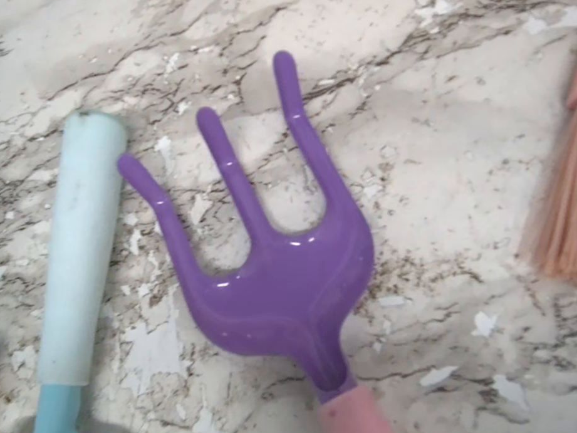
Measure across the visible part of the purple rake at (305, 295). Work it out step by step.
Physical size ~ 6.2 cm
Edge pixels: (214, 342), (373, 262)
Apparent size = sqrt((373 - 214)**2 + (342 - 262)**2) = 178 px
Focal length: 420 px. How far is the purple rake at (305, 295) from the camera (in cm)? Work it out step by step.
Depth = focal length * physical size / apparent size = 420 * 6.2 / 178 = 14.6 cm
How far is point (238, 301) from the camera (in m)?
0.151
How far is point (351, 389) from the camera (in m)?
0.131
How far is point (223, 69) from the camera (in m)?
0.192
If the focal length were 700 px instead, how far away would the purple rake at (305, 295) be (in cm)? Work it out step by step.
Depth = focal length * physical size / apparent size = 700 * 6.2 / 178 = 24.4 cm
